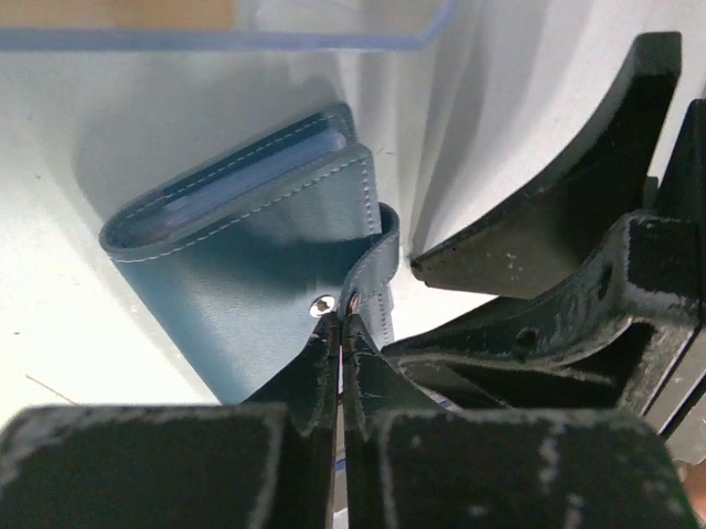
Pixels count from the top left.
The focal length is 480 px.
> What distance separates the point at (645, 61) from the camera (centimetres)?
11.9 centimetres or so.
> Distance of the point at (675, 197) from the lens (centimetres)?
It's 10.8 centimetres away.
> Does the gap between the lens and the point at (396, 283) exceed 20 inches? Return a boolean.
False
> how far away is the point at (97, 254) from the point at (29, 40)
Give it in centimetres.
Straight line: 5.4 centimetres.
